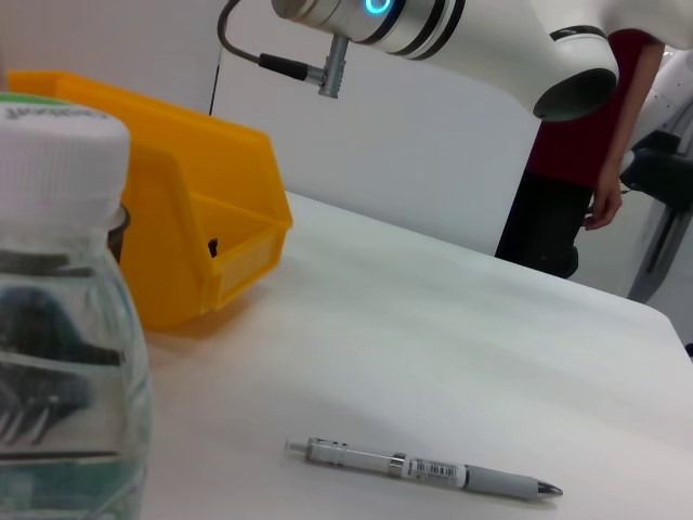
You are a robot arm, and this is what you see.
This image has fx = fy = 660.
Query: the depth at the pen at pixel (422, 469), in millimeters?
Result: 341
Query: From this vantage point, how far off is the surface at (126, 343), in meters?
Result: 0.143
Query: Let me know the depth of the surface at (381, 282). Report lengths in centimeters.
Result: 61.1
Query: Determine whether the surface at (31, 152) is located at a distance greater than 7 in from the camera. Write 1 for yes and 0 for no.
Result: 0
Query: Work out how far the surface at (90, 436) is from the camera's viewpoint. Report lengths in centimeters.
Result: 13.9
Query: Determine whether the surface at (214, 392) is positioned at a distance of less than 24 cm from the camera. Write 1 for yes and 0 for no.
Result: 0
